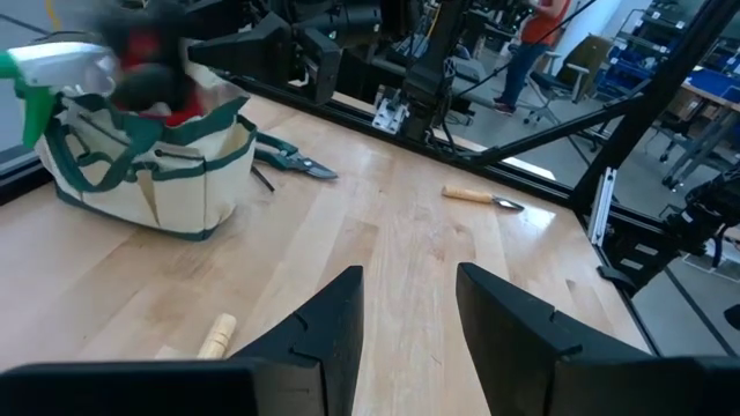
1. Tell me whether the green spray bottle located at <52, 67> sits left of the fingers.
Yes.
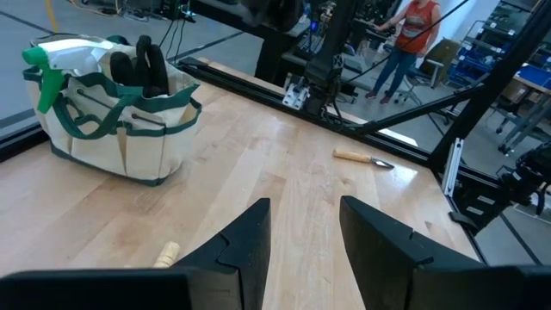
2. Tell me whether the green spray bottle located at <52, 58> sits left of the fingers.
Yes.
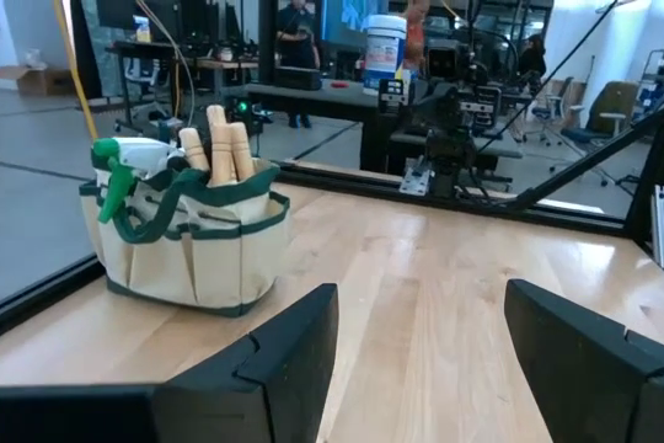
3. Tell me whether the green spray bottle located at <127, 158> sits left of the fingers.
Yes.
